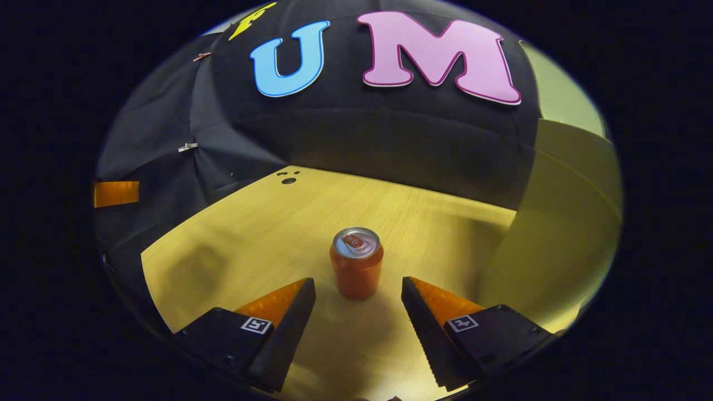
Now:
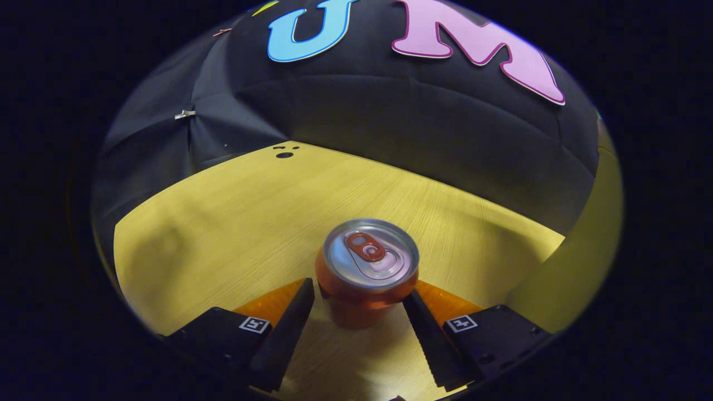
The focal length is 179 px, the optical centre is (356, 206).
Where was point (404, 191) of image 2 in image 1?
[390, 201]
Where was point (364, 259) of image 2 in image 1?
[353, 247]
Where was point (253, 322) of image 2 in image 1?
on the gripper
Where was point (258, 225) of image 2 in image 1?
[282, 240]
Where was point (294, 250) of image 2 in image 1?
[313, 254]
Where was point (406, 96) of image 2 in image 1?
[381, 123]
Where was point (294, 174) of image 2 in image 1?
[300, 196]
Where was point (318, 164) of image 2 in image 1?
[318, 186]
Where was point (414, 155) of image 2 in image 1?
[395, 169]
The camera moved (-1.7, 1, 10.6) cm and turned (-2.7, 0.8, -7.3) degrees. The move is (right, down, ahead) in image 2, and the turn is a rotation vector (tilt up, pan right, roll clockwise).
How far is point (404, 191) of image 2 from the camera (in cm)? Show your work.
Same point in image 1: (390, 201)
Lens distortion: small
With the camera's turn undone = (390, 201) rotated by (2.7, -0.8, 7.3) degrees = (388, 197)
Disparity in x = 388 - 404 = -16 px
Pixels from centre = 388 - 356 = 32 px
Depth = (focal length * move right - pixels from centre * move ahead) / disparity = (179 * (-1.7) - 32 * 10.6) / (-16) = (-304.3 - 339.2) / (-16) = -643.5 / (-16) = 40.2 cm
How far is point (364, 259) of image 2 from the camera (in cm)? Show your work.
Same point in image 1: (353, 247)
Lens distortion: too large to triangulate
Depth ≈ 9.3 cm
